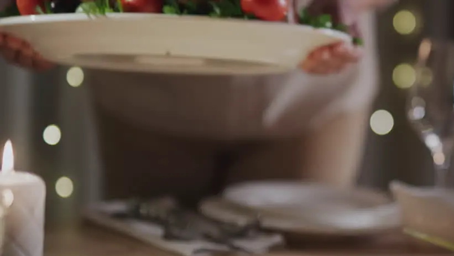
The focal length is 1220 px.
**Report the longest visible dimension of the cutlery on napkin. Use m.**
0.22

